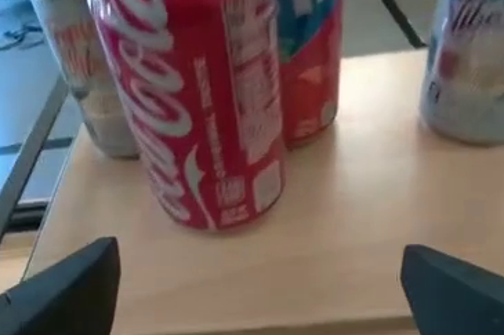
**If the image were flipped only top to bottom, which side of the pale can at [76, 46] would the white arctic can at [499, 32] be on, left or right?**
right

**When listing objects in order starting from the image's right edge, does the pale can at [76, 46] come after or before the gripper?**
after

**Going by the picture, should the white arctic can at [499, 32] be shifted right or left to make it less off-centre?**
left

